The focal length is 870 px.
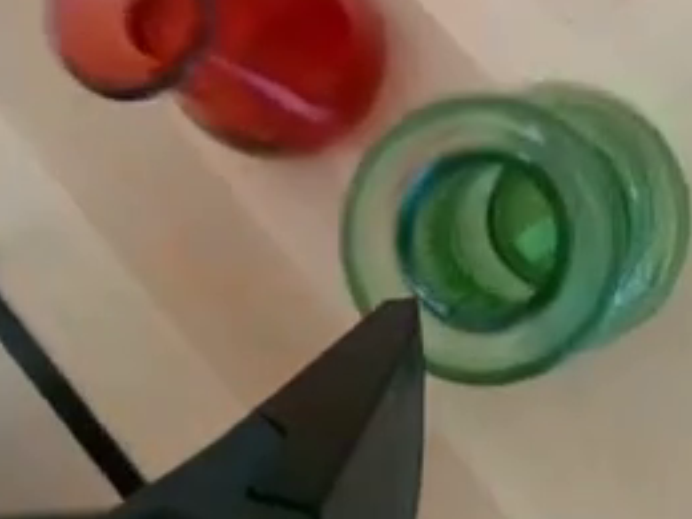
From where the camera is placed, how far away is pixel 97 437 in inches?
13.76

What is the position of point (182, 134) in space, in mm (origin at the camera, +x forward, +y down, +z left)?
(325, -46, 58)

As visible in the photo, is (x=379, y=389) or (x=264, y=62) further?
(x=264, y=62)

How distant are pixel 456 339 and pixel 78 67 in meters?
0.117

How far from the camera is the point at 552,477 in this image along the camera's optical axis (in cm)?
28.8

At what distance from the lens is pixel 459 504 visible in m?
0.300

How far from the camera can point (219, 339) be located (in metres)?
0.327

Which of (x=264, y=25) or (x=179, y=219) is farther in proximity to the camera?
(x=179, y=219)

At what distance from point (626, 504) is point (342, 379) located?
0.229m

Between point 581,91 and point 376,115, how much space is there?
7.1 cm

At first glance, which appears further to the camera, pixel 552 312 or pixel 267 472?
pixel 552 312

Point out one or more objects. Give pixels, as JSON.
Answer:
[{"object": "green vase", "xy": [515, 230]}]

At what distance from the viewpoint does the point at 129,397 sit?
343mm

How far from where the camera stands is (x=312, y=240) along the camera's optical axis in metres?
0.311

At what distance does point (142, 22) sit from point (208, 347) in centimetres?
14.3

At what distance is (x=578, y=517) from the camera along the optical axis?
0.937ft

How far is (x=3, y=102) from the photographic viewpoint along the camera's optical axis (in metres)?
0.351

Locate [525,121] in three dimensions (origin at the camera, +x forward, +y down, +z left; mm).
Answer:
(150, -25, -32)
